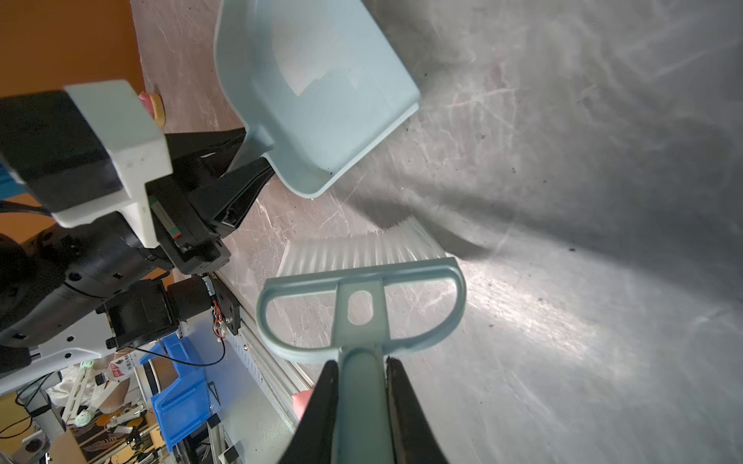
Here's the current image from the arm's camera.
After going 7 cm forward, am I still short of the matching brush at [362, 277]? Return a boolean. false
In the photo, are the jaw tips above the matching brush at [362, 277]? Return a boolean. false
